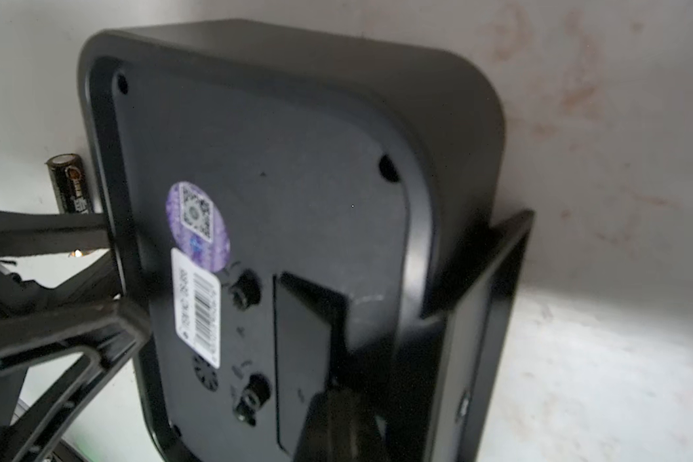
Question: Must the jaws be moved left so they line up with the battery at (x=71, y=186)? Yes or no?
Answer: Yes.

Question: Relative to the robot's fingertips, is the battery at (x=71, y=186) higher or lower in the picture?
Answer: Higher.

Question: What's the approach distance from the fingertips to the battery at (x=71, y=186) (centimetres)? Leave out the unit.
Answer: 11.7

